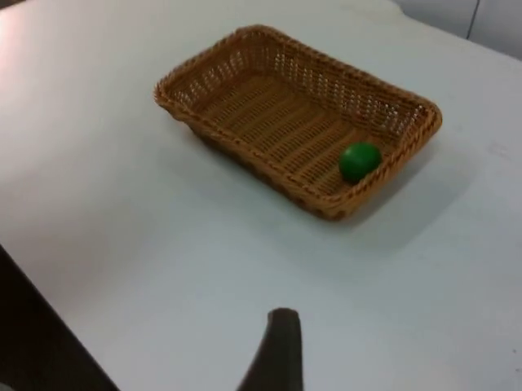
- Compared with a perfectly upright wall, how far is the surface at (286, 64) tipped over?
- 13 deg
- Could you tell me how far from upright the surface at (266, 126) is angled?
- 90 deg
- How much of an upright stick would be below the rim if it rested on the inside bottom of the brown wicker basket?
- 5.5 cm
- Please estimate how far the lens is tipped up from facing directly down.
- 44 deg
